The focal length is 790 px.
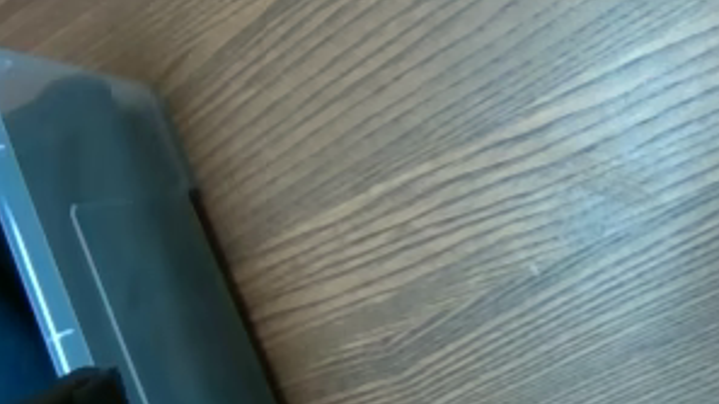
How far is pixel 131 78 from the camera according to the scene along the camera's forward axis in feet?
1.577

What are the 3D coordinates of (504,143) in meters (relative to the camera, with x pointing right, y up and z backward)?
(0.071, 0.028, -0.378)

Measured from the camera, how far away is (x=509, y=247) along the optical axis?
381mm

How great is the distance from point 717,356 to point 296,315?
0.712 feet

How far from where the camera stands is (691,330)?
1.129 ft

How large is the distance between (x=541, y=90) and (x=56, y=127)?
0.736 ft

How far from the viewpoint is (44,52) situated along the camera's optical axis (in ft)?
1.675

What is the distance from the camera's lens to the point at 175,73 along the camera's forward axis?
46.6 centimetres

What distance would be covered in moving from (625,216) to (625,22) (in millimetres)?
91

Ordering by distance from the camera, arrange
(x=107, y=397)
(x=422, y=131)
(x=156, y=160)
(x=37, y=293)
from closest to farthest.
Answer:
(x=107, y=397)
(x=37, y=293)
(x=422, y=131)
(x=156, y=160)

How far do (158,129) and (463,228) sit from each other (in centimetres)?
18.1

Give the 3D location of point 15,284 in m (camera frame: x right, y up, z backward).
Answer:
(-0.154, -0.036, -0.393)

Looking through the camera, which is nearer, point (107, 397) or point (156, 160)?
point (107, 397)

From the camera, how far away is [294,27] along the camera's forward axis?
0.428 metres

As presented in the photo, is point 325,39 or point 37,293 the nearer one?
point 37,293

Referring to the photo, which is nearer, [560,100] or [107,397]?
[107,397]

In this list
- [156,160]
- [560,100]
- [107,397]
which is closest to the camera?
[107,397]

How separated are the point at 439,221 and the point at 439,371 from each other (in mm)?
75

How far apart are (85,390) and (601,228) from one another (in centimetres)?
30.1

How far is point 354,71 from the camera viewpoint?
413 mm

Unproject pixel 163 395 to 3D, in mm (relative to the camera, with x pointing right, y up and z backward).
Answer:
(-82, -82, -365)

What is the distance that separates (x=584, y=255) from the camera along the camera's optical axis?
364 millimetres

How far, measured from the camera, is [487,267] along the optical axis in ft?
1.271
